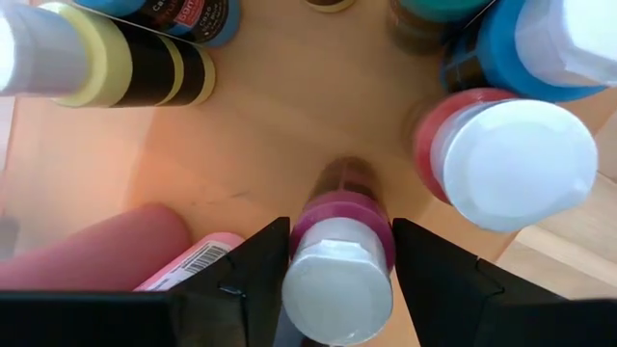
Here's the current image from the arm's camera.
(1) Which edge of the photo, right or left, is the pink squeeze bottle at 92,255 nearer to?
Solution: Left
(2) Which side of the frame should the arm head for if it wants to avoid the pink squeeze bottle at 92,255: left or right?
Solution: Right
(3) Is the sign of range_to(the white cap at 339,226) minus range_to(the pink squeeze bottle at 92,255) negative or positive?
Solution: Negative
